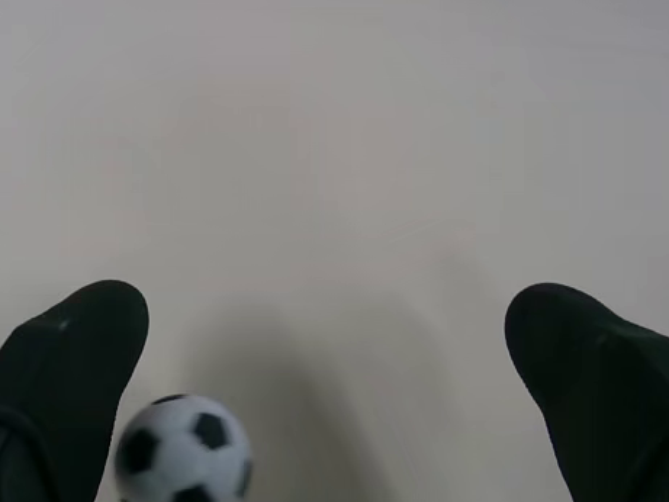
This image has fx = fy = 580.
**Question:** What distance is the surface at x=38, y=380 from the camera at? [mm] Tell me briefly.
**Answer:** About 62 millimetres from the camera.

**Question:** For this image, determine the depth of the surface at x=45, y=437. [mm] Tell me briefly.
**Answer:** Close to 60 millimetres.

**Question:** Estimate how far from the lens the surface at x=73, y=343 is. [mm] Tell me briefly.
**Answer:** 69 millimetres, roughly.

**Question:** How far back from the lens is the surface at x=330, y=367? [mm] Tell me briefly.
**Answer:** Approximately 130 millimetres.

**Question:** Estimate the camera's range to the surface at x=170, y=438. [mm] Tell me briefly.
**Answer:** About 92 millimetres.

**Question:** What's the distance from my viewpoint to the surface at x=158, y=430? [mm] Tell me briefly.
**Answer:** Looks like 93 millimetres.

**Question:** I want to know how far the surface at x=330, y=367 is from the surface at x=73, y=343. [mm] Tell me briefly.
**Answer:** Roughly 71 millimetres in a straight line.

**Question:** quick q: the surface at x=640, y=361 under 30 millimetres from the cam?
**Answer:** no

